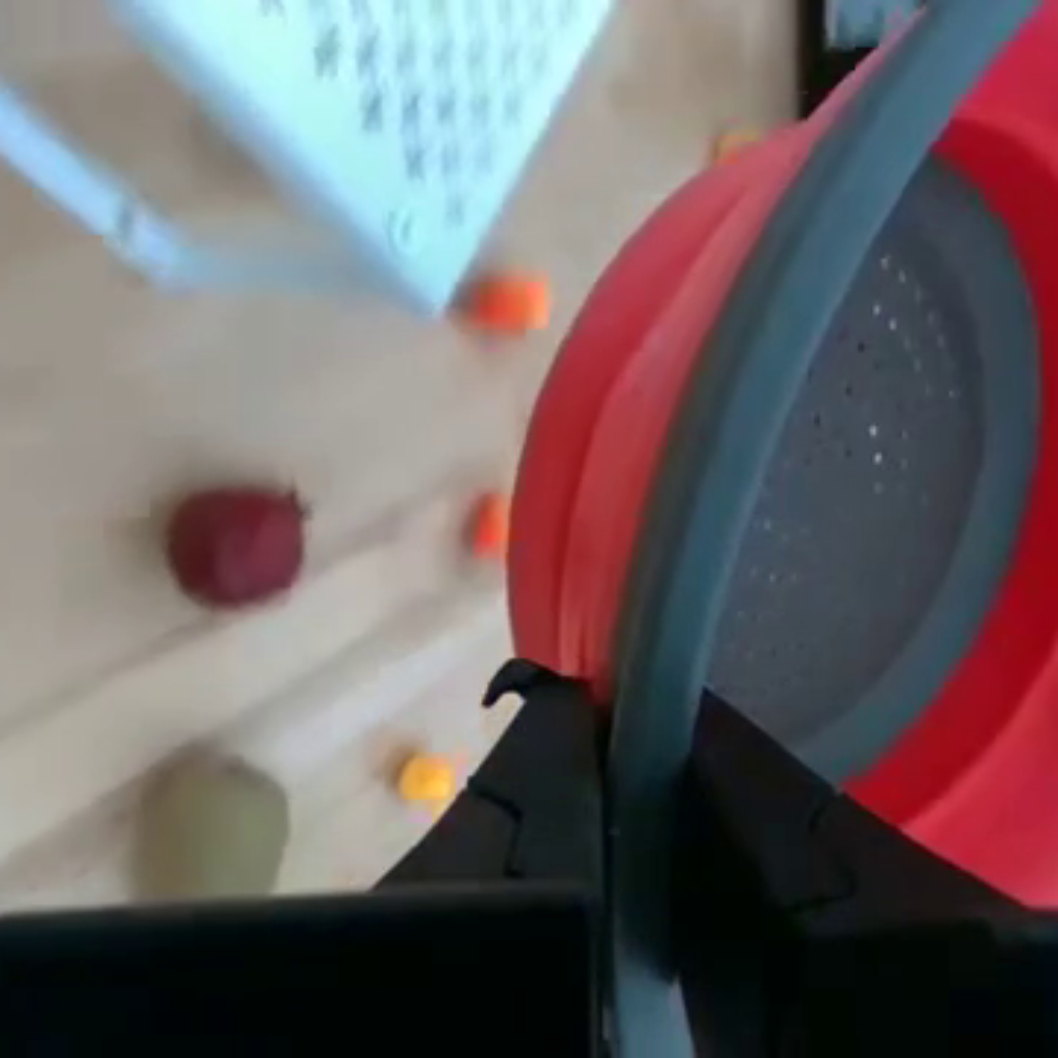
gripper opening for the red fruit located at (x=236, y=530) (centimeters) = 4.7
